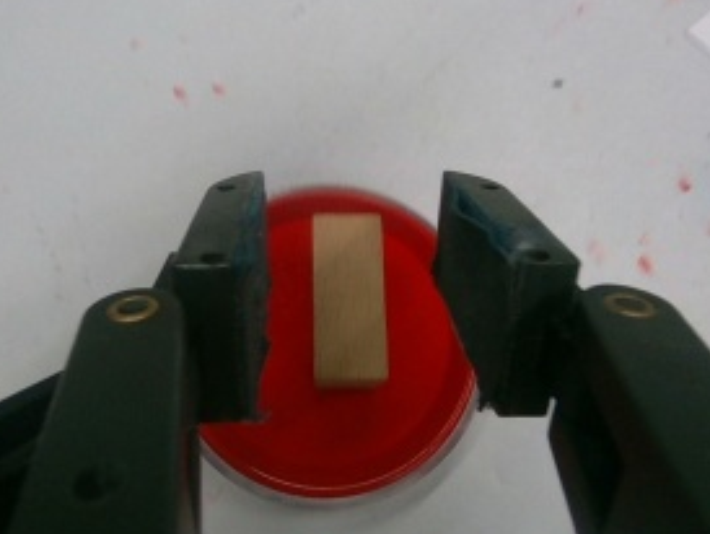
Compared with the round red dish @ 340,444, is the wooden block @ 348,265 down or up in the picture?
up
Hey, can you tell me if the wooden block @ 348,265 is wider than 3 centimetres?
Nope
